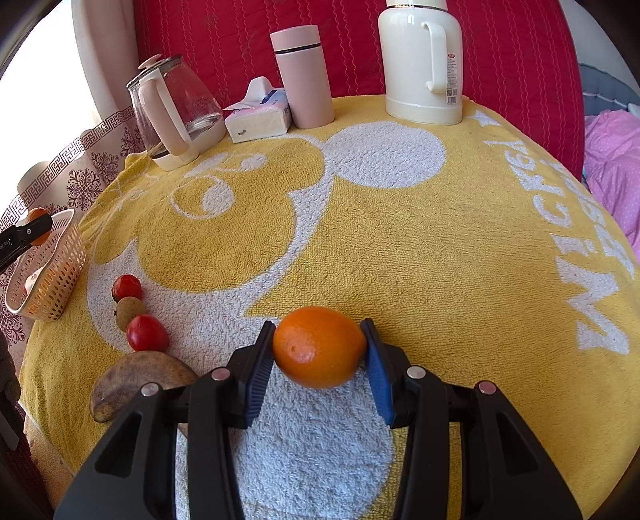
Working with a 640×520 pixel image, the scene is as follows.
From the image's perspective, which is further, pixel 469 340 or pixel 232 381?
pixel 469 340

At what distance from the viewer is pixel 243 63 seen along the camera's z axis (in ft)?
1.807

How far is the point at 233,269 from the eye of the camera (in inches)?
6.58

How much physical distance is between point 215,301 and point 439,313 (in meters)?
0.138

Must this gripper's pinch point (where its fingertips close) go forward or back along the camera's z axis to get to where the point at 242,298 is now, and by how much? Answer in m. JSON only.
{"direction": "forward", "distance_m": 0.021}

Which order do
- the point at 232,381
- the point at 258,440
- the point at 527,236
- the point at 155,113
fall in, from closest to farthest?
the point at 232,381 < the point at 258,440 < the point at 527,236 < the point at 155,113

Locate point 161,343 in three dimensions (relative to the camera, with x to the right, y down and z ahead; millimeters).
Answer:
(-100, 50, 127)

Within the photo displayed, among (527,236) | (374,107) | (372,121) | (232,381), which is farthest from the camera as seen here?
(374,107)

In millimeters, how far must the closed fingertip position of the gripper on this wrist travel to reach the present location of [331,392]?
34

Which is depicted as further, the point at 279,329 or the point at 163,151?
the point at 163,151

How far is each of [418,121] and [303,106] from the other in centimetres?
16.3

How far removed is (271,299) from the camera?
14.7 cm

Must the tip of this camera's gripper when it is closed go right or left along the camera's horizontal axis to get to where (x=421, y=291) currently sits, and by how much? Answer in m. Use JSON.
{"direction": "right", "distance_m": 0.057}

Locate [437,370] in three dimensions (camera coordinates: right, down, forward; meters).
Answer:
(0.057, 0.052, 0.101)

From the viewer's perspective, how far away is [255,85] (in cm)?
33.7

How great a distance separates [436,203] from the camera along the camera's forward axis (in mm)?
172

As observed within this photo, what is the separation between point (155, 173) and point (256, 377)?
1.469 ft

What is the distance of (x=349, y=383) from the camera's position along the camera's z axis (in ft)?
0.353

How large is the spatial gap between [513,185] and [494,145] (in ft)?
0.317

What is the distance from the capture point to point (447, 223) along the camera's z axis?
0.158 metres

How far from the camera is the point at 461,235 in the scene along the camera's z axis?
0.148 meters

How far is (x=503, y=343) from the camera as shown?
0.098m

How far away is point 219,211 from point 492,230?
0.763 ft

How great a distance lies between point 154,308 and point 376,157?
24.1cm

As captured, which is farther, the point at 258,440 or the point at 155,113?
the point at 155,113

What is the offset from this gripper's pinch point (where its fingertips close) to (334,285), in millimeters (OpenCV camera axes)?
(9, -24, 15)

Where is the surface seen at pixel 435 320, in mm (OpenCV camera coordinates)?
(62, 30, 118)
